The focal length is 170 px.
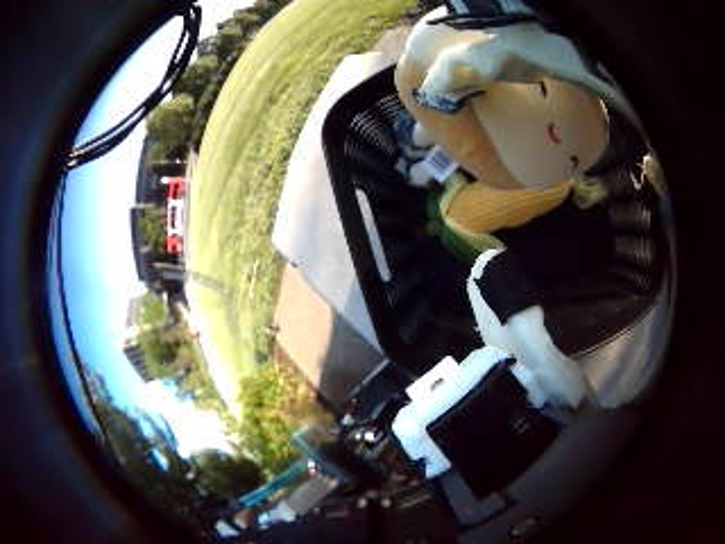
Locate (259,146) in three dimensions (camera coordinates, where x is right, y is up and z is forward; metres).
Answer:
(-1.173, 1.389, 1.505)

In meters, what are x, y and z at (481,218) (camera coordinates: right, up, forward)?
(0.123, 0.052, 0.154)

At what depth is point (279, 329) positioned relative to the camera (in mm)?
1725

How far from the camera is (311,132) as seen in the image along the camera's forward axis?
34.1 centimetres

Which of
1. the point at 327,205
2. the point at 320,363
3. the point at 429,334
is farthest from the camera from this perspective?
the point at 320,363

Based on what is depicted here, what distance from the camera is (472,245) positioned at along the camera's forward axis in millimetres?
172

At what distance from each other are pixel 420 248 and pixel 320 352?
4.698 ft

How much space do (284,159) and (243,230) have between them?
1165 mm

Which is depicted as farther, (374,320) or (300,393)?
(300,393)

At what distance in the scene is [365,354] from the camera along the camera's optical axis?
3.617 feet

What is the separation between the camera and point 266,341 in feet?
6.69

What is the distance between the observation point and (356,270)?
0.16 metres

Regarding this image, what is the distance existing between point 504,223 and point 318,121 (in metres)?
0.44

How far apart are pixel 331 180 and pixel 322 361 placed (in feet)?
5.16

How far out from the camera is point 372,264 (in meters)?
0.17

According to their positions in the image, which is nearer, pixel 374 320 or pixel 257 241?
pixel 374 320

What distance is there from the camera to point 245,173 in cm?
174.9

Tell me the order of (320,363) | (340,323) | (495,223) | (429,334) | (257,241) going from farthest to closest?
(257,241)
(320,363)
(340,323)
(429,334)
(495,223)

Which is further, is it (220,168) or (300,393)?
(220,168)

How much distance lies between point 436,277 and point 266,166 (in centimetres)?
190.9

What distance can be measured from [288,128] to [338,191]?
5.479ft

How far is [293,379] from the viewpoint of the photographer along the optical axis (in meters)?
1.73

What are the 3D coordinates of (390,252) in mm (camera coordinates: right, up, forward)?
(33, 18, 202)
